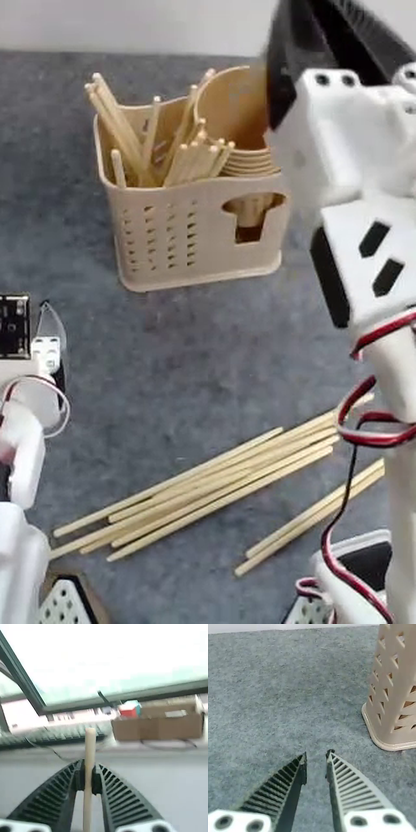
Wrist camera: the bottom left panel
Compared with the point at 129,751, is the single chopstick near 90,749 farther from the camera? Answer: no
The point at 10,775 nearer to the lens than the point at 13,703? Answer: yes
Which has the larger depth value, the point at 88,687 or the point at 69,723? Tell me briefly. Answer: It's the point at 88,687.
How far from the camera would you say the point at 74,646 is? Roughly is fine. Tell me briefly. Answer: Depth: 748 millimetres.
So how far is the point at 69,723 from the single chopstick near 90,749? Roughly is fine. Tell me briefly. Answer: It's about 563 millimetres.
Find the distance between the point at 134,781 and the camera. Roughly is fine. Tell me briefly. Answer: Approximately 474 millimetres.
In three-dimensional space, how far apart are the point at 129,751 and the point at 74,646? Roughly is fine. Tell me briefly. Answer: Roughly 515 millimetres.
